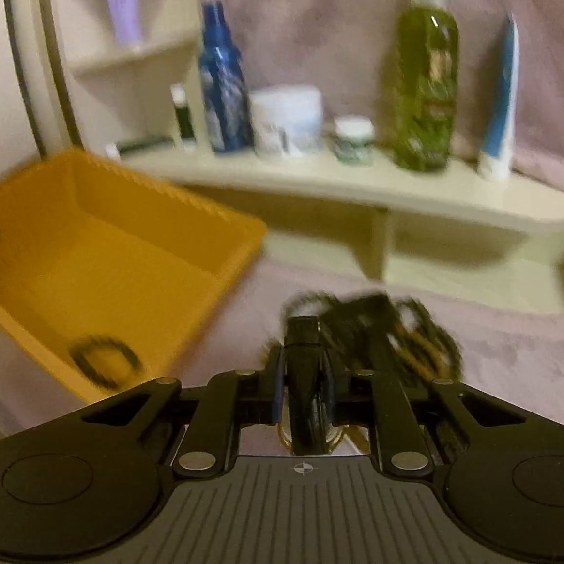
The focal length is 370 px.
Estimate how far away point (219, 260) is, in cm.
33.5
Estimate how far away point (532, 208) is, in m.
0.233
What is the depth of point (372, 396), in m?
0.082
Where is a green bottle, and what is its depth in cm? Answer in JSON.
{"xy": [428, 34], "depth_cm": 21.0}
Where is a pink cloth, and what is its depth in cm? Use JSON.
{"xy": [312, 5], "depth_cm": 25.5}
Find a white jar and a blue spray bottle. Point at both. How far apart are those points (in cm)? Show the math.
White jar: pixel (285, 112), depth: about 28.0 cm
Blue spray bottle: pixel (224, 86), depth: about 29.2 cm
Gap in the image plane: about 6.6 cm
Depth gap = 29.2 - 28.0 = 1.2 cm
Total distance = sqrt(gap in the image plane^2 + depth gap^2) = sqrt(6.6^2 + 1.2^2) = 6.7 cm
